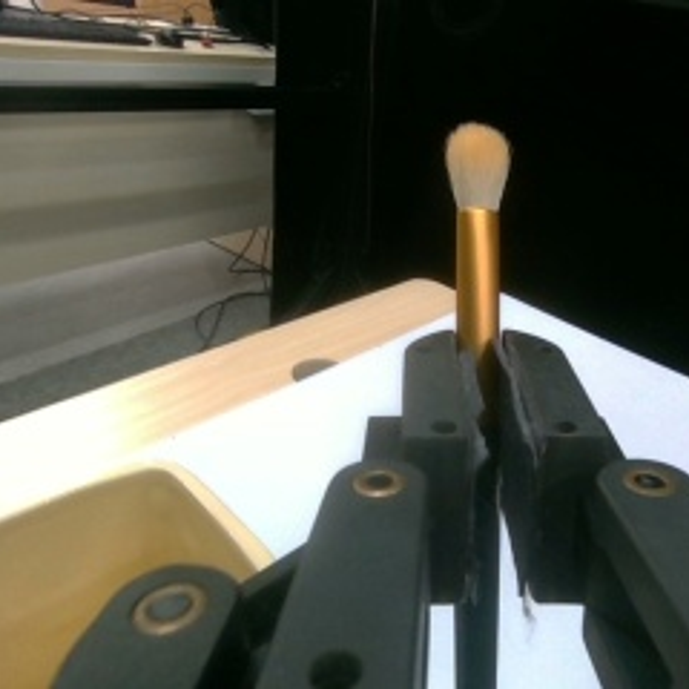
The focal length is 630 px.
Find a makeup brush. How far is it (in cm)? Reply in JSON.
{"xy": [475, 322], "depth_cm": 10.1}
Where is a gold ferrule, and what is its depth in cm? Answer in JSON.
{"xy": [480, 251], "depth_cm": 9.7}
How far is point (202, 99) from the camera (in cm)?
111.7
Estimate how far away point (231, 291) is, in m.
2.04
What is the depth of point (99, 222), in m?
1.48
